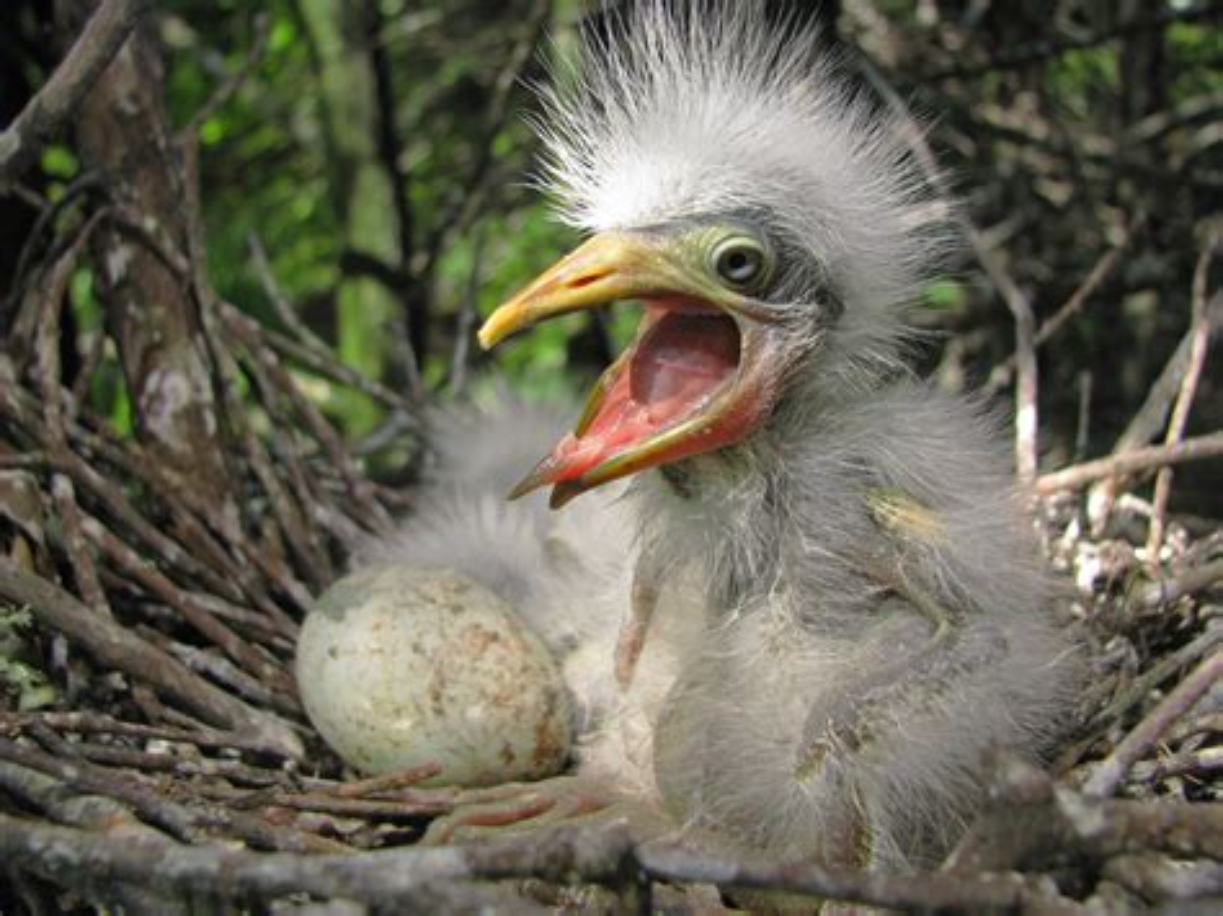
In camera coordinates, the twig at (1183, 398) has a depth of 41.4 centimetres.
Taking depth into account, the speckled egg at (432, 679) and the twig at (1183, 398) are 15.1 centimetres apart.
The spot at pixel (651, 132) is at a depth of 36.2 centimetres.
The range from the camera to the speckled egg at (432, 679) is 36.0 centimetres.
Along the camera's viewing axis, the spot at pixel (362, 589) is 37.0 centimetres out.
